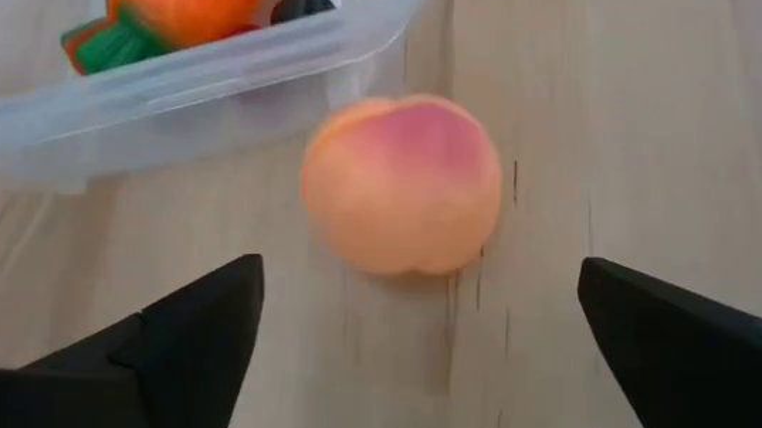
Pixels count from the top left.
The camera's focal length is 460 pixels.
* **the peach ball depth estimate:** 10.8 cm
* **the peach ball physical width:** 5.1 cm
